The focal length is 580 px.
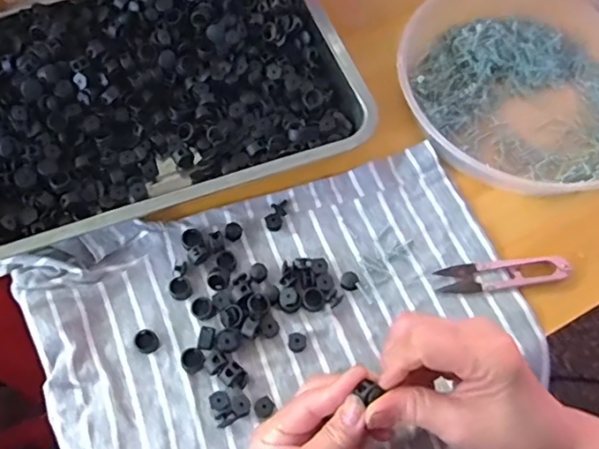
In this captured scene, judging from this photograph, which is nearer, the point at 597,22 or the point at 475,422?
the point at 475,422

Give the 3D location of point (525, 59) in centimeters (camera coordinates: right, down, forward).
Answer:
(20.3, -15.0, 54.4)

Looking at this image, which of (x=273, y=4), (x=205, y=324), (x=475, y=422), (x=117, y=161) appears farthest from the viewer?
(x=273, y=4)

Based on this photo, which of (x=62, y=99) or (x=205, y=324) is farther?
(x=62, y=99)

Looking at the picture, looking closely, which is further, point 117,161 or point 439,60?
point 439,60

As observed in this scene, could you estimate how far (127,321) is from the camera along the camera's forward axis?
0.43m

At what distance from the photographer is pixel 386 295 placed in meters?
0.45

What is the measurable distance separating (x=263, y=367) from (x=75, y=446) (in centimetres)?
14.3

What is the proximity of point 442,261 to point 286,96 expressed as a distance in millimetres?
194

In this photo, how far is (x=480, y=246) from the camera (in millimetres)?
469

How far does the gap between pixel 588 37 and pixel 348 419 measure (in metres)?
0.43

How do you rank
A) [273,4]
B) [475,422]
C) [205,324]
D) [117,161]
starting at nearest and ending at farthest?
[475,422], [205,324], [117,161], [273,4]

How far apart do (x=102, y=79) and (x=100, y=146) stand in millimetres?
60

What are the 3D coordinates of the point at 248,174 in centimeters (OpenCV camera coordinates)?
(-4.2, -4.0, 46.0)

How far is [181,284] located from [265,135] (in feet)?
0.49

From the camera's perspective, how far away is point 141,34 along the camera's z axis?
512mm

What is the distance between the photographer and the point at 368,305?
1.462ft

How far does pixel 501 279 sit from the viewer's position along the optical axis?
46.0cm

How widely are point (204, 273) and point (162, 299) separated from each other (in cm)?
3.8

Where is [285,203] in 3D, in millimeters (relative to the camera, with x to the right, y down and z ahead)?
(-13, -17, 478)

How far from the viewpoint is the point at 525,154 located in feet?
1.67

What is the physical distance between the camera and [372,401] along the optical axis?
34.5 cm

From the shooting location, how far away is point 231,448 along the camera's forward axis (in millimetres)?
398
